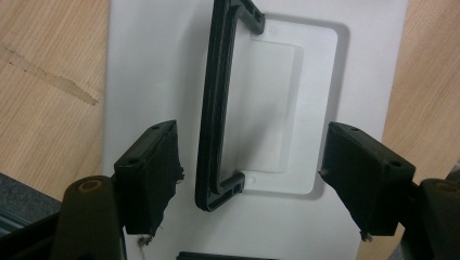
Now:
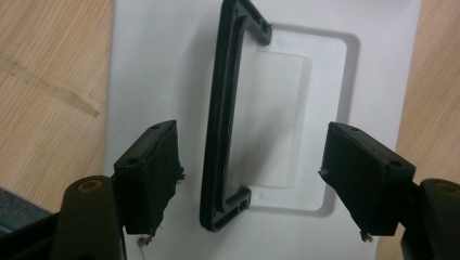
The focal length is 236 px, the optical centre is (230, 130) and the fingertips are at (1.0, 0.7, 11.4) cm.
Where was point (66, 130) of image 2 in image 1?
[65, 118]
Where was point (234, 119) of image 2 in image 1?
[227, 106]
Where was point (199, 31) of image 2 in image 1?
[194, 21]
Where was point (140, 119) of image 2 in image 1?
[137, 107]
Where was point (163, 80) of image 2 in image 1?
[159, 69]
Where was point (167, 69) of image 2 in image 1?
[163, 58]
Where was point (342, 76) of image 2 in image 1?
[332, 65]
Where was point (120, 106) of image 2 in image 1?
[118, 96]
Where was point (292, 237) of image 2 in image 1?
[284, 219]
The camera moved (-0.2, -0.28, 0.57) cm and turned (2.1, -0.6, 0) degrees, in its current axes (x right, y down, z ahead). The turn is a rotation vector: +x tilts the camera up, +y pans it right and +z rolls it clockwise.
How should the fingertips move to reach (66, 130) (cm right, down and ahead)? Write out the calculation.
In image 1: (65, 118)
Lens distortion: small
With the camera's turn undone = (65, 118) rotated by (-2.1, 0.6, 0) degrees = (69, 127)
Shift in x = 69 − 66 = 3 px, too small to triangulate
Depth ≈ 16.7 cm
Right of the camera = (x − centre x) × depth / focal length = (66 − 230) × 16.7 / 236 = -11.6 cm
Down from the camera = (y − centre y) × depth / focal length = (130 − 130) × 16.7 / 236 = 0.0 cm
From the fingertips = (right, down, depth) − fingertips = (-11.6, 0.0, 16.7) − (1.0, 0.7, 11.4) = (-12.6, -0.7, 5.3) cm
Between the fingers? no
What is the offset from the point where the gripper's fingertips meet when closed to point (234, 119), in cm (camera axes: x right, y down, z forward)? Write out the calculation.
In image 1: (227, 106)
Lens distortion: small
With the camera's turn undone = (227, 106) rotated by (-2.1, 0.6, 0) degrees = (229, 115)
Shift in x = 229 − 234 = -5 px, too small to triangulate
Depth ≈ 14.4 cm
Right of the camera = (x − centre x) × depth / focal length = (234 − 230) × 14.4 / 236 = 0.2 cm
Down from the camera = (y − centre y) × depth / focal length = (119 − 130) × 14.4 / 236 = -0.7 cm
From the fingertips = (right, down, depth) − fingertips = (0.2, -0.7, 14.4) − (1.0, 0.7, 11.4) = (-0.8, -1.4, 3.0) cm
Between the fingers? no
